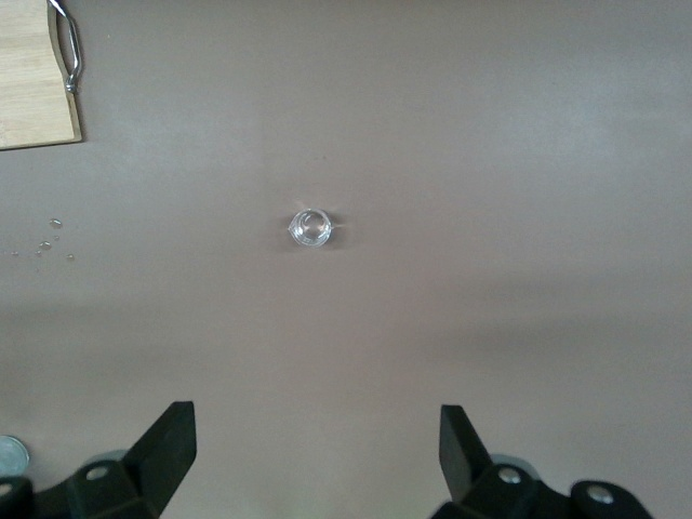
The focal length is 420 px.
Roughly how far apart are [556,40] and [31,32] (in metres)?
0.660

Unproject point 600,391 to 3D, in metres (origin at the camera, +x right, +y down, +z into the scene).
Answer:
(0.372, 0.193, 0.612)

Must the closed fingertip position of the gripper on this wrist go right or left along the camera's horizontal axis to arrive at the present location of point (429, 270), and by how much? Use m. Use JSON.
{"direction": "right", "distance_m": 0.123}

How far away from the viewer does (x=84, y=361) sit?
23.84 inches

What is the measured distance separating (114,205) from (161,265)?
0.334 feet

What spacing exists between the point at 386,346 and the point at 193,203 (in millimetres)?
334

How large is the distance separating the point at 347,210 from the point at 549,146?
0.282m

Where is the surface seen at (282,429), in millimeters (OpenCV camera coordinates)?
(-99, 252, 623)

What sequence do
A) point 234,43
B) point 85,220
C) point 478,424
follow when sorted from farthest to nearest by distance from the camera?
point 478,424
point 85,220
point 234,43

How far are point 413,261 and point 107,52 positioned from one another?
1.591 ft

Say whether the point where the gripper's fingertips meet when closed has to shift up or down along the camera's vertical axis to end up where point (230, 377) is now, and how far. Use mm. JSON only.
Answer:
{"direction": "down", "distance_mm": 110}

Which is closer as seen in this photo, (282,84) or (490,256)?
(282,84)

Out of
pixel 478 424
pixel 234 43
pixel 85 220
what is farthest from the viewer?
pixel 478 424

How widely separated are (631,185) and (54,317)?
827mm

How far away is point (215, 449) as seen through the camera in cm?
62.9

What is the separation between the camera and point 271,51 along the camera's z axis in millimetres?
534

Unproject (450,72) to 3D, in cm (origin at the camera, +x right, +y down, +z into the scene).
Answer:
(13.1, -24.4, 53.9)

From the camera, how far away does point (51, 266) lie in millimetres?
582

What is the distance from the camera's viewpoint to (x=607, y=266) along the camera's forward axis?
0.581 meters

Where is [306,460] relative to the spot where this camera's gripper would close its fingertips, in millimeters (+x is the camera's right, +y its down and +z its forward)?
(-53, 242, 468)

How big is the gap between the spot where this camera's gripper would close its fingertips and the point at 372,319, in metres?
0.433

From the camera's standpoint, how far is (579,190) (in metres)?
0.564

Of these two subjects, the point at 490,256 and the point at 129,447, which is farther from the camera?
the point at 129,447

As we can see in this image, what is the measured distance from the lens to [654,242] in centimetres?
57.5

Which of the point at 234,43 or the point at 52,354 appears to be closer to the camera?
the point at 234,43

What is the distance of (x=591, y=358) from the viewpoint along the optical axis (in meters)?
0.604

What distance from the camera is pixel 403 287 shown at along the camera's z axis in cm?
58.6
